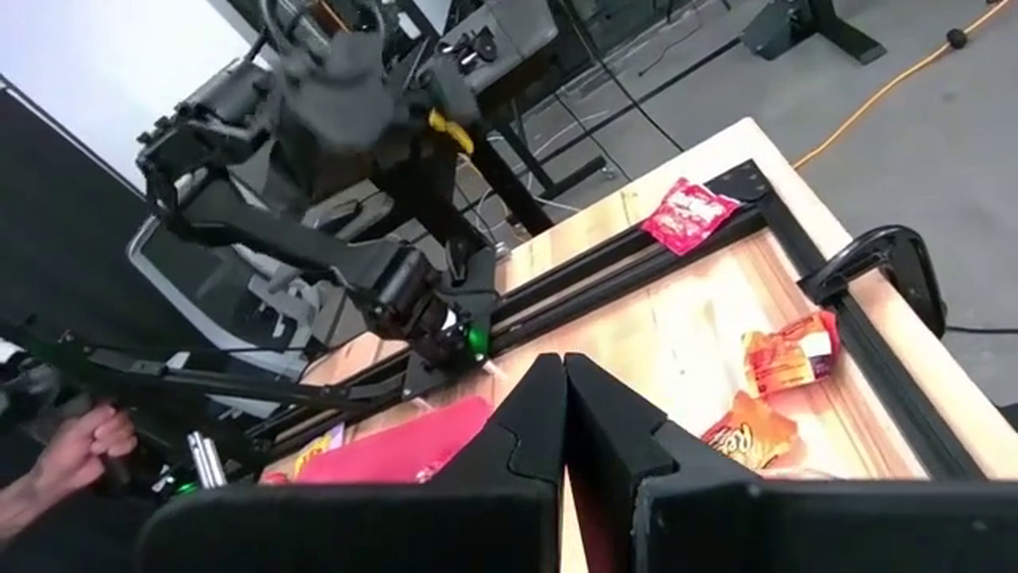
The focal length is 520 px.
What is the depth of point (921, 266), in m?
0.361
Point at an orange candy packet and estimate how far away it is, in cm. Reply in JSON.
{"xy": [751, 435], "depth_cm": 33.5}
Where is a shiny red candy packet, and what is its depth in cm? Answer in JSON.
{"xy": [694, 209], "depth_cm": 49.5}
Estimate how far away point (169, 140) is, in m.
0.454
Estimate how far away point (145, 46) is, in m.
2.562
